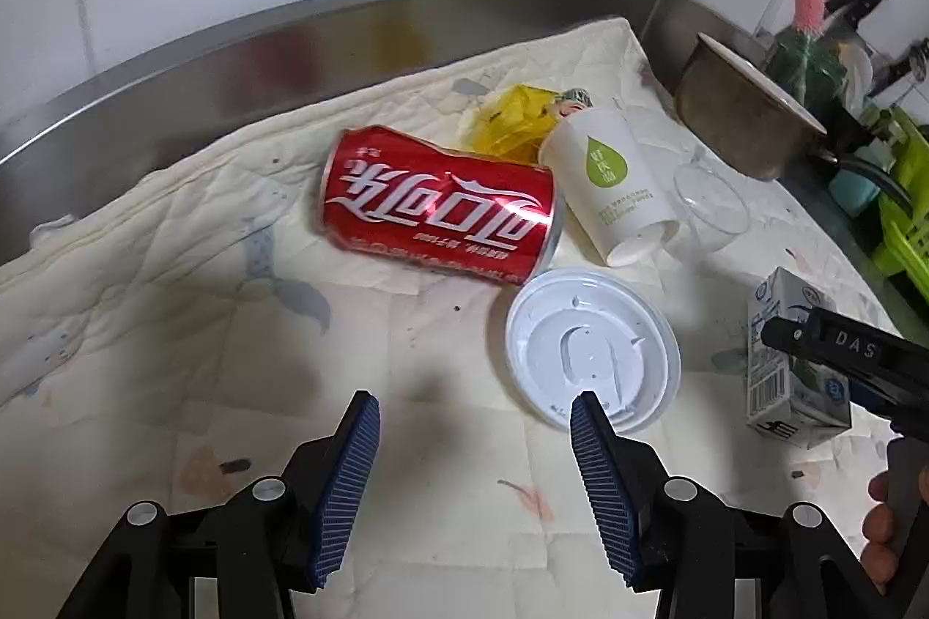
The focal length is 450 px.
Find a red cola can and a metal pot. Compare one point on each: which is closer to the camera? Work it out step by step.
Red cola can: at (397, 195), depth ~ 19.3 cm
Metal pot: at (727, 102), depth ~ 37.9 cm
Comparison: 19.3 < 37.9
Closer: red cola can
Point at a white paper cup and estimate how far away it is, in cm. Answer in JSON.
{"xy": [592, 152], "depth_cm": 25.0}
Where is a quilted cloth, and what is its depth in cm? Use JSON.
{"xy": [173, 338], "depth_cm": 17.8}
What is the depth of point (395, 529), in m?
0.161
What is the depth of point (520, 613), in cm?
15.0
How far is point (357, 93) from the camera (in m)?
0.228
